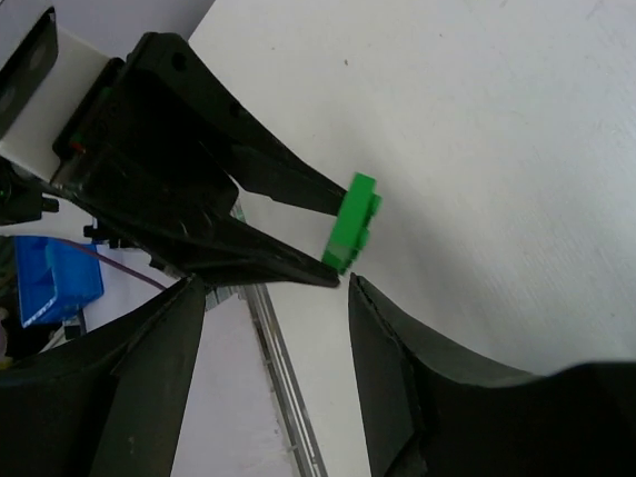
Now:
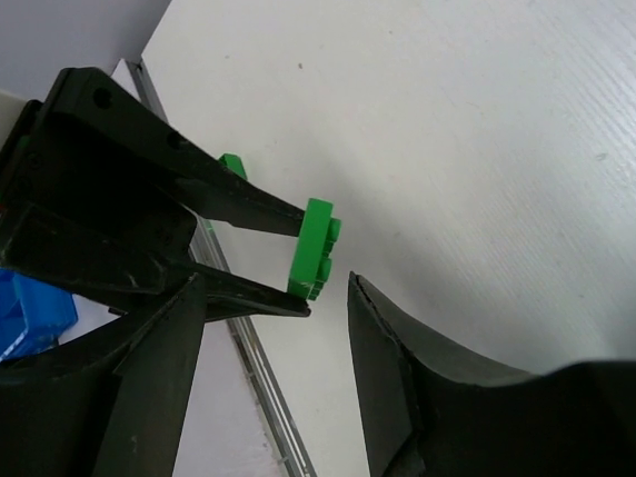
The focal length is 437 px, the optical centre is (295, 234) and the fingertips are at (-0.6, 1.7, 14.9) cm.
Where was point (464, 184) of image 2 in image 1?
[501, 193]
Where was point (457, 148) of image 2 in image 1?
[498, 156]
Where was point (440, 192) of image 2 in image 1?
[477, 199]
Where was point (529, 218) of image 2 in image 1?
[566, 232]
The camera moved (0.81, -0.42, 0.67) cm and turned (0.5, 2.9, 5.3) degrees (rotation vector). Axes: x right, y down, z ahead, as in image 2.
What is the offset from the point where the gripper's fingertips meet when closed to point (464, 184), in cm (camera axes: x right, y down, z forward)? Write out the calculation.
Match in image 1: (501, 193)
Lens distortion: small
Without the rotation = (501, 193) rotated by (-0.5, -2.9, -5.3) degrees = (470, 180)
Shift in x = 470 - 464 = 6 px, too small to triangulate
Estimated depth ≈ 33.1 cm
Right of the camera = (x - centre x) · depth / focal length = (464 - 295) · 33.1 / 437 = 12.8 cm
Down from the camera = (y - centre y) · depth / focal length = (184 - 234) · 33.1 / 437 = -3.8 cm
From the fingertips = (right, down, depth) - fingertips = (12.8, -3.8, 33.1) - (-0.6, 1.7, 14.9) = (13.4, -5.5, 18.2) cm
Between the fingers? no
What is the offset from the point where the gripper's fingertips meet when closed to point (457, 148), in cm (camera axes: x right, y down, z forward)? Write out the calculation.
Match in image 1: (498, 156)
Lens distortion: small
Without the rotation = (498, 156) rotated by (-0.5, -2.9, -5.3) degrees = (464, 145)
Shift in x = 464 - 457 = 7 px, too small to triangulate
Estimated depth ≈ 33.4 cm
Right of the camera = (x - centre x) · depth / focal length = (457 - 295) · 33.4 / 437 = 12.4 cm
Down from the camera = (y - centre y) · depth / focal length = (148 - 234) · 33.4 / 437 = -6.6 cm
From the fingertips = (right, down, depth) - fingertips = (12.4, -6.6, 33.4) - (-0.6, 1.7, 14.9) = (13.0, -8.3, 18.5) cm
Between the fingers? no
